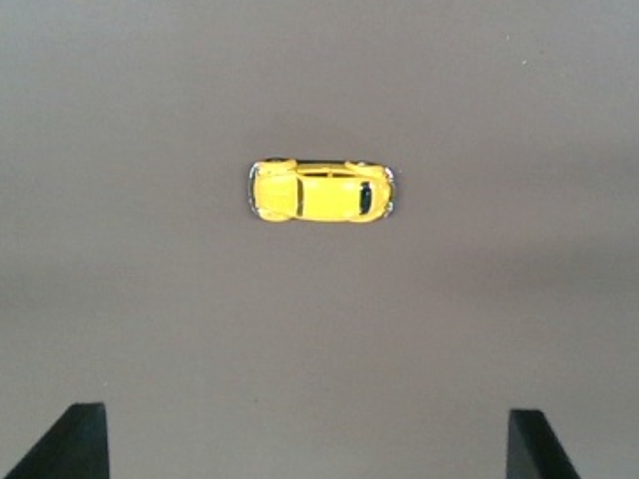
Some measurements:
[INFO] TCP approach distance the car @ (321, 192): 35 cm
